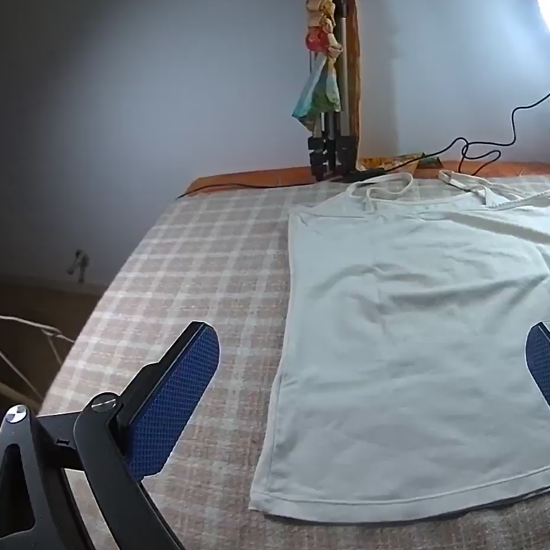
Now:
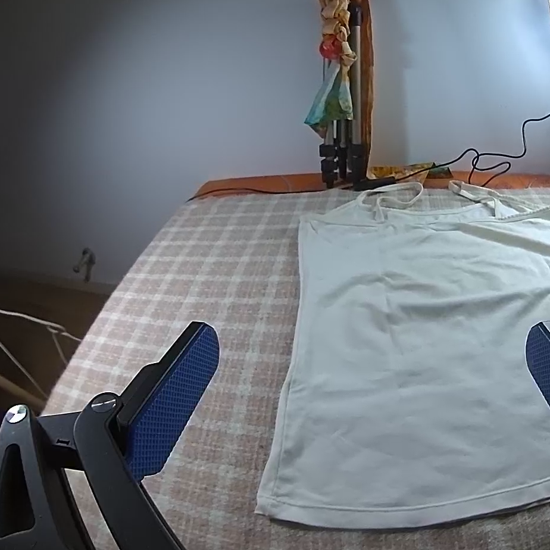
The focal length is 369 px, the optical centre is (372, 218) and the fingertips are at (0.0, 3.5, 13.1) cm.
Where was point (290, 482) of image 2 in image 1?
[283, 476]
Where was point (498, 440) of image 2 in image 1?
[493, 429]
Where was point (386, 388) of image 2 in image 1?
[379, 379]
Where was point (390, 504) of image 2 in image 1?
[385, 497]
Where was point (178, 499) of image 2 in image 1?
[173, 497]
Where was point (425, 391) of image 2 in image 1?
[418, 381]
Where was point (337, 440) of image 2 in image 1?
[330, 433]
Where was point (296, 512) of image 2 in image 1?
[290, 507]
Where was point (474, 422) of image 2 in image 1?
[468, 411]
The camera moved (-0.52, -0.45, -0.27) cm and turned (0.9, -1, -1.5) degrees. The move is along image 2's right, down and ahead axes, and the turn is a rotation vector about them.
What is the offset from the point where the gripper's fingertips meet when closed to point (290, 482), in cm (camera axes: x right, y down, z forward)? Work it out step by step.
Match in image 1: (283, 476)
Lens distortion: too large to triangulate
Depth by eye ≈ 21.0 cm
Right of the camera ≈ -5.9 cm
Down from the camera ≈ 19.0 cm
From the fingertips = (right, down, depth) − fingertips = (-5.9, 19.0, 21.0) − (0.0, 3.5, 13.1) = (-5.9, 15.5, 7.9) cm
Would closing now pinch that exact spot? no
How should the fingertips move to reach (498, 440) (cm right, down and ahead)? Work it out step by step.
Match in image 1: (493, 429)
Lens distortion: too large to triangulate
Depth by eye ≈ 23.3 cm
Right of the camera ≈ 9.7 cm
Down from the camera ≈ 17.0 cm
From the fingertips = (right, down, depth) − fingertips = (9.7, 17.0, 23.3) − (0.0, 3.5, 13.1) = (9.7, 13.5, 10.2) cm
Would closing now pinch that exact spot? no
